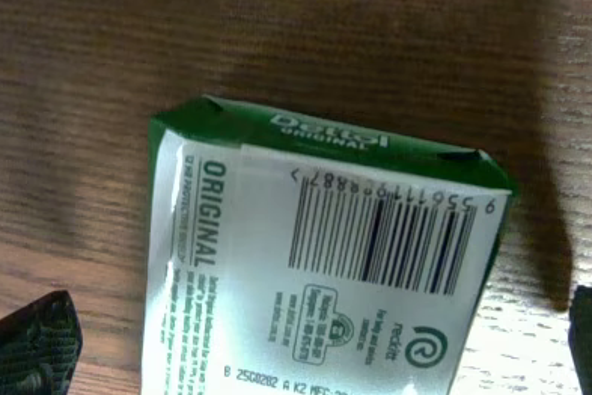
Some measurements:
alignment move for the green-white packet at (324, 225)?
Right 0.2 cm, then up 2.9 cm

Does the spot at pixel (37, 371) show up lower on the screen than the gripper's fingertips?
Yes

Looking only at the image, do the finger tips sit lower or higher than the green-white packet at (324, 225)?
Lower

